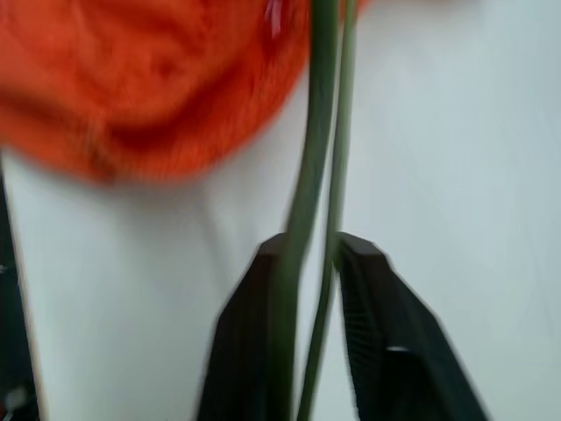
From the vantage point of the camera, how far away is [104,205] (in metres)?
0.152

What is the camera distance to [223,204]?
0.591 feet

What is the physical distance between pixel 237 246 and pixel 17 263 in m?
0.095

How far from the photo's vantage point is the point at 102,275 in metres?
0.151

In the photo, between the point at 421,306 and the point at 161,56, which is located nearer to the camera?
the point at 421,306

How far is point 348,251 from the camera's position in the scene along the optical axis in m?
0.082

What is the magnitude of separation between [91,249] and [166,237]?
33mm

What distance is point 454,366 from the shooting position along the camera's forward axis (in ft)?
0.196

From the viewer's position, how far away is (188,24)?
0.499 ft

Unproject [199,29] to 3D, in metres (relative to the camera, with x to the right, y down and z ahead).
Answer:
(-0.035, -0.081, 0.153)

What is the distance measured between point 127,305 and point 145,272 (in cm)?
1.6

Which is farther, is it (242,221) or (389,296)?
(242,221)

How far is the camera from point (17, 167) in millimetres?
137

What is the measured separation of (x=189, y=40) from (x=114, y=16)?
3.2cm

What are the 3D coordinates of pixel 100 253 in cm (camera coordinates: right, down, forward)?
(-7.7, 1.8, 15.1)

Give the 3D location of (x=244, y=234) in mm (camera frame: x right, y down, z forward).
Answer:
(-17, 13, 184)

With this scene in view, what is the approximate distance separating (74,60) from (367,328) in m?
0.150

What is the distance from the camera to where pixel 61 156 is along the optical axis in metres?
0.138

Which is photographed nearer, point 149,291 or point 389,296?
point 389,296

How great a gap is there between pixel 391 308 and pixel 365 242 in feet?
0.077

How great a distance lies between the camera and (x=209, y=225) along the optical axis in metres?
0.177
